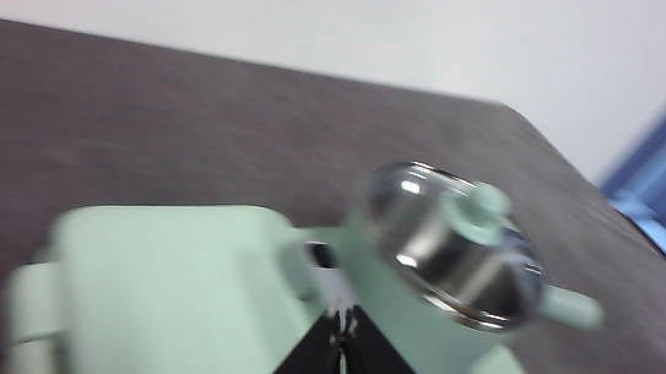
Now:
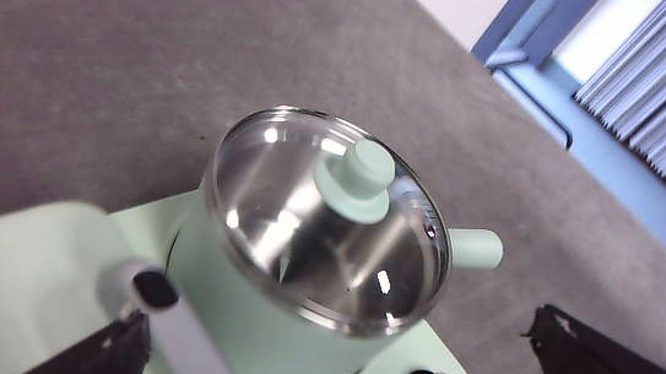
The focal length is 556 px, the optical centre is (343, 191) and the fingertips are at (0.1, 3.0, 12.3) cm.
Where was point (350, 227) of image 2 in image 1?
[467, 249]
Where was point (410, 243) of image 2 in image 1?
[512, 273]
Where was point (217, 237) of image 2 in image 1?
[366, 241]
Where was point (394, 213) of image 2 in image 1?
[502, 249]
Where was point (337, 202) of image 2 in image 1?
[459, 228]
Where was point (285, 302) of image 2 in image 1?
[414, 286]
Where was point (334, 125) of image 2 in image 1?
[458, 184]
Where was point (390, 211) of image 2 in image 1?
[499, 246]
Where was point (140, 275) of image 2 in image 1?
[313, 245]
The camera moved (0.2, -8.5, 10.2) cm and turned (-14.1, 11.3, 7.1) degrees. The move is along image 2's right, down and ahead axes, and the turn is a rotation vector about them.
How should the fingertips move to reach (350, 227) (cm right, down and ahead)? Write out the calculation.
In image 1: (467, 249)
Lens distortion: small
With the camera's turn undone = (467, 249) rotated by (14.1, -11.3, -7.1) degrees = (353, 103)
Shift in y = 103 - 227 = -124 px
Pixels from centre = 103 - 191 = -88 px
Depth = (focal length * move down - pixels from centre * move ahead) / shift = (556 * (-8.5) - (-88) * 10.2) / (-124) = (-4726 - (-897.6)) / (-124) = -3828.4 / (-124) = 30.9 cm
Right of the camera = (x - centre x) * depth / focal length = (350 - 343) * 30.9 / 556 = 0.4 cm
Down from the camera = (y - centre y) * depth / focal length = (227 - 191) * 30.9 / 556 = 2.0 cm
Offset = (right, down, depth) - fingertips = (0.4, 2.0, 30.9) - (0.1, 3.0, 12.3) = (0.3, -1.0, 18.6) cm
Between the fingers? no
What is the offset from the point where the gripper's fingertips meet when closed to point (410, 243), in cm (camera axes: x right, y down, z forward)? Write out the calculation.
In image 1: (512, 273)
Lens distortion: small
With the camera's turn undone = (512, 273) rotated by (14.1, -11.3, -7.1) degrees = (397, 121)
Shift in y = 121 - 243 = -122 px
Pixels from centre = 121 - 191 = -70 px
Depth = (focal length * move down - pixels from centre * move ahead) / shift = (556 * (-8.5) - (-70) * 10.2) / (-122) = (-4726 - (-714)) / (-122) = -4012 / (-122) = 32.9 cm
Right of the camera = (x - centre x) * depth / focal length = (410 - 343) * 32.9 / 556 = 4.0 cm
Down from the camera = (y - centre y) * depth / focal length = (243 - 191) * 32.9 / 556 = 3.1 cm
Offset = (right, down, depth) - fingertips = (4.0, 3.1, 32.9) - (0.1, 3.0, 12.3) = (3.9, 0.1, 20.6) cm
Between the fingers? no
